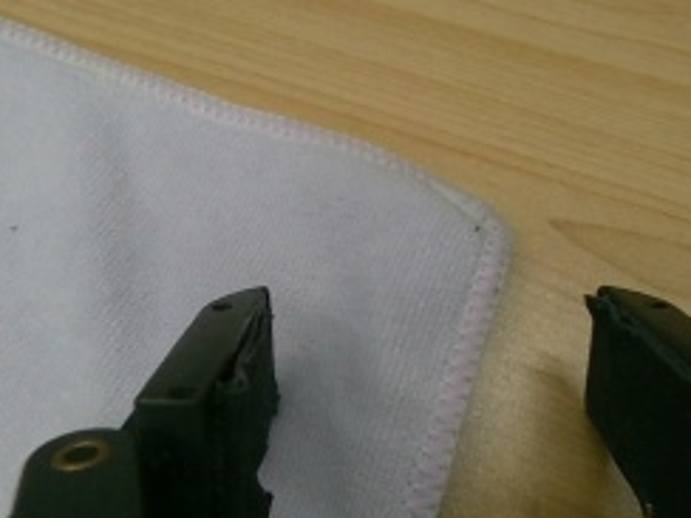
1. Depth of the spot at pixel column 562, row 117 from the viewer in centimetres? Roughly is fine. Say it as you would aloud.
Fourteen centimetres.
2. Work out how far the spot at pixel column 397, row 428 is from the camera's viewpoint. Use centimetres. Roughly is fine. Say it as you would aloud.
Eleven centimetres.
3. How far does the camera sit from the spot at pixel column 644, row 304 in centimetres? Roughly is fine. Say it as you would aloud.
Eight centimetres.
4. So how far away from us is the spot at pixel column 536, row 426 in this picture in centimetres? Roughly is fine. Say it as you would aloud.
Eleven centimetres.
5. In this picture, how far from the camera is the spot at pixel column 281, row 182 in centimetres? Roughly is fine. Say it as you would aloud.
Thirteen centimetres.
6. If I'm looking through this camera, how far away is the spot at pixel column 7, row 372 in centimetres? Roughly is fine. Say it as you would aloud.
Eleven centimetres.
